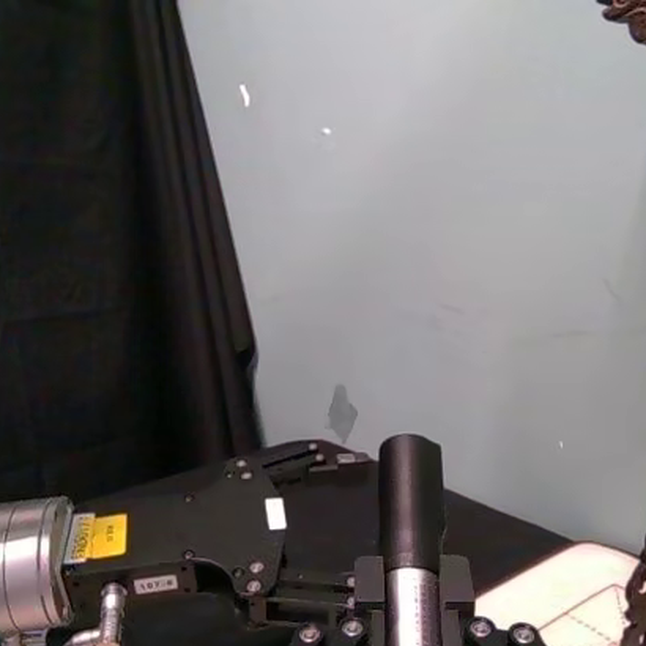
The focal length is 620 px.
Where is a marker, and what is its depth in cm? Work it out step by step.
Pixel: (412, 520)
Edge pixels: (384, 567), (439, 567)
Apparent size = 439 - 384 = 55 px
Real size ≈ 1.4 cm
Depth = focal length * real size / apparent size = 620 * 1.4 / 55 = 15.8 cm
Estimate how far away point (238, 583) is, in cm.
26.0
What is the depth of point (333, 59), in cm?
62.0
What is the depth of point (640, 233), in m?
0.412
